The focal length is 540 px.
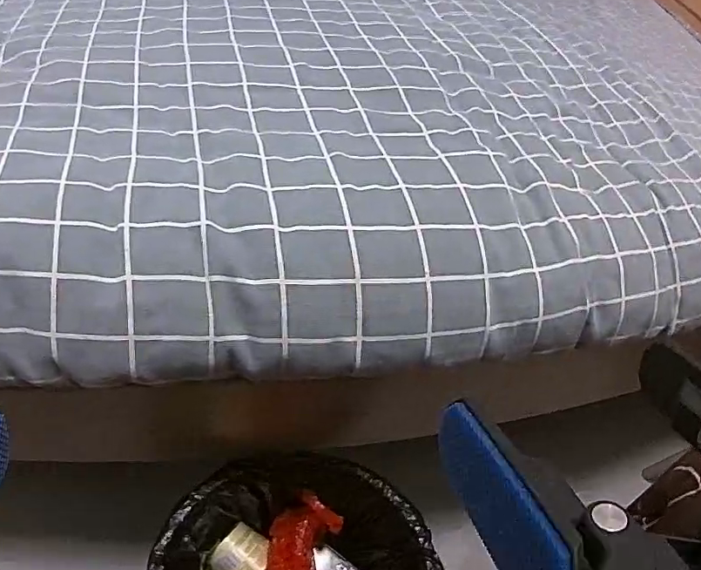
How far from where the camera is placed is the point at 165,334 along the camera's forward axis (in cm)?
30.5

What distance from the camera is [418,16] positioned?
25.26 inches

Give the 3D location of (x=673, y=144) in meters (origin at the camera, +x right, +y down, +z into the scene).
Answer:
(0.407, -0.160, 0.556)

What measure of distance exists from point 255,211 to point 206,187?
4.1cm

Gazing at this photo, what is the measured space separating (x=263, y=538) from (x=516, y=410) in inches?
12.42

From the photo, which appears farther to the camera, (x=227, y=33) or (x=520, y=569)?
(x=227, y=33)

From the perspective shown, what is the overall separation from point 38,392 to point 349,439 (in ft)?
0.99

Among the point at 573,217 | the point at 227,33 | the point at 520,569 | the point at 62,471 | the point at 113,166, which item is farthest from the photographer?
the point at 62,471

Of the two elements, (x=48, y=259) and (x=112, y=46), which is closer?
(x=48, y=259)

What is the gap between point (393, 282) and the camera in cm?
35.0

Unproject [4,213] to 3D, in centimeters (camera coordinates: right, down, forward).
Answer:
(-21.9, -4.6, 29.0)

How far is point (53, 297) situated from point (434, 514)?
675 mm

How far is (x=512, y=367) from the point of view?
47.5 centimetres

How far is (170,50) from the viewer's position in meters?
0.47

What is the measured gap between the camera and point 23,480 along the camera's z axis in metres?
0.65

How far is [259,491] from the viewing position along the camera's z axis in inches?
20.64

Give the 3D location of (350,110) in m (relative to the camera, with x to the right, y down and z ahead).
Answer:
(0.004, -0.152, 0.455)

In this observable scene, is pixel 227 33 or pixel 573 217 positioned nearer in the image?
pixel 573 217

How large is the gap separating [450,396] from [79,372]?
328 mm

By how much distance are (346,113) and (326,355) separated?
0.723 ft

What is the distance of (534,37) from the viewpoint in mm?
669

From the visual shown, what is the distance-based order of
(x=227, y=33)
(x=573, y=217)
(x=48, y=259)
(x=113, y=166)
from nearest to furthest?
(x=48, y=259), (x=113, y=166), (x=573, y=217), (x=227, y=33)

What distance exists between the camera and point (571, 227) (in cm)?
41.5
